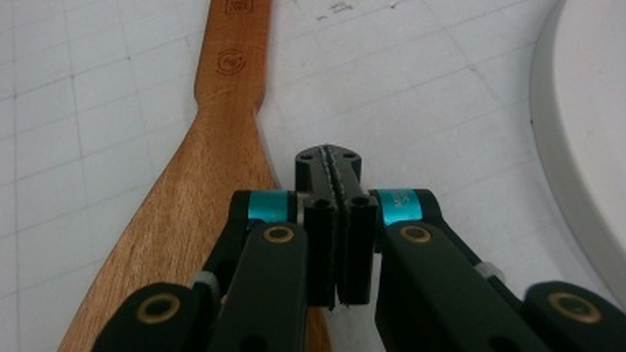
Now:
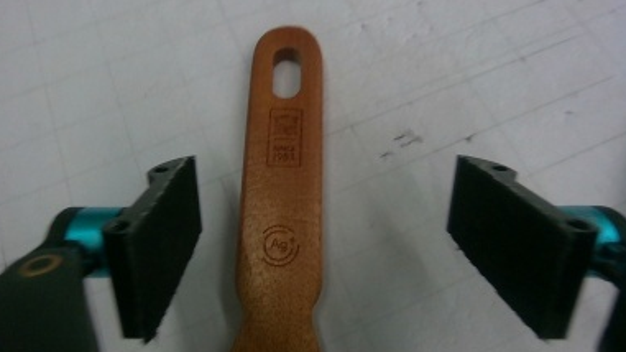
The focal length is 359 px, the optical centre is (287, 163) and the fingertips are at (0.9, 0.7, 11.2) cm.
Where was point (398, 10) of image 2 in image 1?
out of view
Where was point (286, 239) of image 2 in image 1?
[236, 57]
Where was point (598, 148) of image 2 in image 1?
[507, 9]
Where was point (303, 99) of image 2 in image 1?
out of view
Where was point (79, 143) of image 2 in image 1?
[81, 19]
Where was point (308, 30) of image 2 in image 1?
out of view
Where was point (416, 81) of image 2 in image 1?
out of view
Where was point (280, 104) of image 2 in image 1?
out of view
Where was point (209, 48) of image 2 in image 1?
out of view
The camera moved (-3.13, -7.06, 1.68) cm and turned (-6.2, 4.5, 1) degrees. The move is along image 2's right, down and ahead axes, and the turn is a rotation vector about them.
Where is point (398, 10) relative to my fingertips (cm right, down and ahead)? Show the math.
In image 1: out of view, so can't triangulate
Depth by eye ≈ 13.9 cm
Right of the camera = (x − centre x) × depth / focal length = (398 − 287) × 13.9 / 359 = 4.3 cm
Down from the camera = (y − centre y) × depth / focal length = (10 − 163) × 13.9 / 359 = -5.9 cm
Offset = (right, down, depth) − fingertips = (4.3, -5.9, 13.9) − (0.9, 0.7, 11.2) = (3.4, -6.6, 2.7) cm
Between the fingers? no
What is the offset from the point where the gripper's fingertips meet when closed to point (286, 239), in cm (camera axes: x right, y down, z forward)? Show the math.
In image 1: (236, 57)
Lens distortion: small
Corrected for the turn = (236, 57) rotated by (6.2, -4.5, -1) degrees = (202, 12)
Disparity in y = 12 − 239 = -227 px
Pixels from centre = 12 − 163 = -151 px
Depth = (focal length × move down − pixels from centre × move ahead) / disparity = (359 × (-7.06) − (-151) × 1.68) / (-227) = (-2534.54 − (-253.68)) / (-227) = -2280.86 / (-227) = 10.0 cm
Right of the camera = (x − centre x) × depth / focal length = (286 − 287) × 10.0 / 359 = 0.0 cm
Down from the camera = (y − centre y) × depth / focal length = (239 − 163) × 10.0 / 359 = 2.1 cm
Offset = (right, down, depth) − fingertips = (0.0, 2.1, 10.0) − (0.9, 0.7, 11.2) = (-0.9, 1.4, -1.2) cm
Between the fingers? maybe
